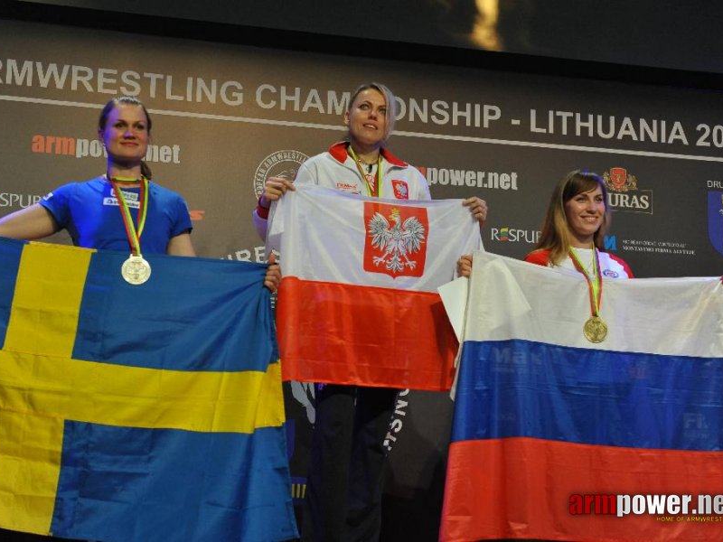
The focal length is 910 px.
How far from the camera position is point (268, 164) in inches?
175

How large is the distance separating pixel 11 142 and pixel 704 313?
3117mm

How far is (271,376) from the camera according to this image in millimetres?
3032

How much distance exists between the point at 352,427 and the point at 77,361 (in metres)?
0.93

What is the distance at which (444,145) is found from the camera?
464 cm

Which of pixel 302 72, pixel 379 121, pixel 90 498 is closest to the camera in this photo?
pixel 90 498

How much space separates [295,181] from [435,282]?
2.06 feet

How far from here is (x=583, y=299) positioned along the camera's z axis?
3.28 meters

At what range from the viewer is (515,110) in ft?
15.6

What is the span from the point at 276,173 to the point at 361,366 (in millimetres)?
1594

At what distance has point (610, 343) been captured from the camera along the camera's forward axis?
129 inches

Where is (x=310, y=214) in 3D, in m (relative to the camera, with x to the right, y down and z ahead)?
(-0.18, -0.20, 3.25)

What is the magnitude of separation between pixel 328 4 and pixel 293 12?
0.61ft

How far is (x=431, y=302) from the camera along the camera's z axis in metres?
3.28

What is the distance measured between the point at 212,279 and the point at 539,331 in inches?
45.3

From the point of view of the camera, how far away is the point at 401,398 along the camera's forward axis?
4412 mm

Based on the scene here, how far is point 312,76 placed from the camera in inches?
180

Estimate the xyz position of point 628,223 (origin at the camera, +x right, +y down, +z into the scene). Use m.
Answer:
(1.38, -0.25, 4.74)

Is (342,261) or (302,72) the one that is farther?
(302,72)

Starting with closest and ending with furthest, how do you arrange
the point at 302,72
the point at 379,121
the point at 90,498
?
the point at 90,498 < the point at 379,121 < the point at 302,72

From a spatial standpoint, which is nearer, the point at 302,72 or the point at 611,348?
the point at 611,348

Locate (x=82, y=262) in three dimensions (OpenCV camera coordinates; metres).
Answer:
(-0.93, -0.03, 3.04)
